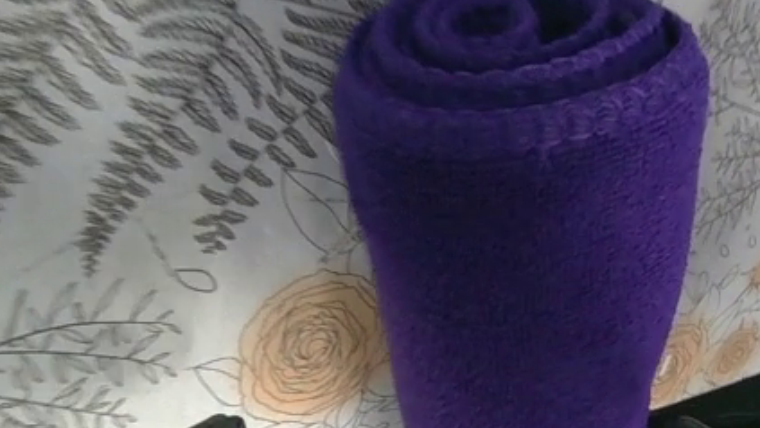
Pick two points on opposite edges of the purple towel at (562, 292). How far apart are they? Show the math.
Physical size ≈ 5.6 cm
Opposite edges: (375, 269), (674, 307)
Size in the image = √((674 − 375)² + (307 − 269)²) = 301 px
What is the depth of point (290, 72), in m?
0.14
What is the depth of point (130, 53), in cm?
12.6
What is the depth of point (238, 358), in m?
0.17
